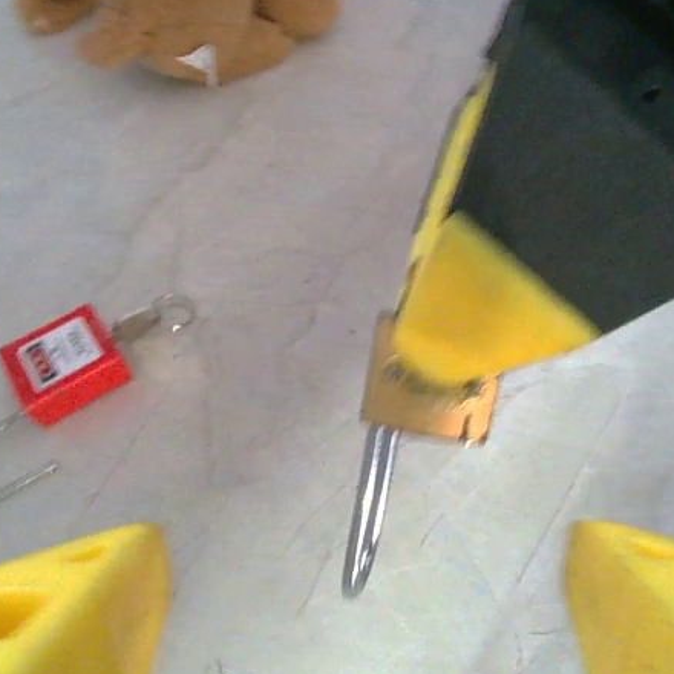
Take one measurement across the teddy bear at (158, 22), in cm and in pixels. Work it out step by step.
True span: about 23.9 cm
Opposite edges: (23, 22), (334, 22)
Span in the image = 334 - 23 = 311 px
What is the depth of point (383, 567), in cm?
23.4
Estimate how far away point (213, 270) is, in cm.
32.3
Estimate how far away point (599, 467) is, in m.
0.257
